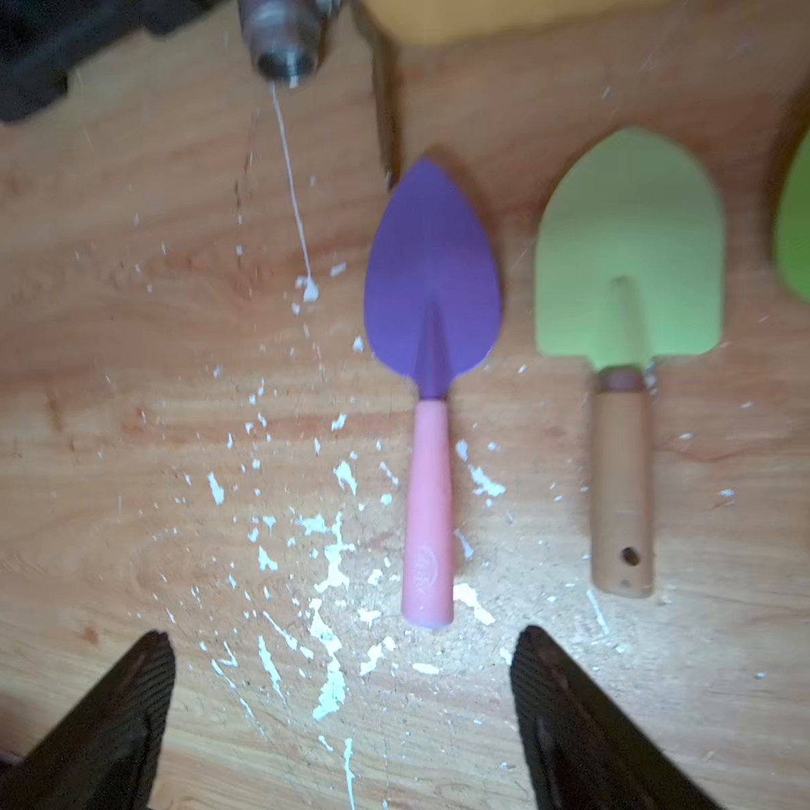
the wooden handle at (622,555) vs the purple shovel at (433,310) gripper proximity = wooden handle
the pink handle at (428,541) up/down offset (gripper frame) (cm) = down 7
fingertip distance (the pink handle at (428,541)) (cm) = 14
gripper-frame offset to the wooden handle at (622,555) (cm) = right 11, then down 5, then forward 8
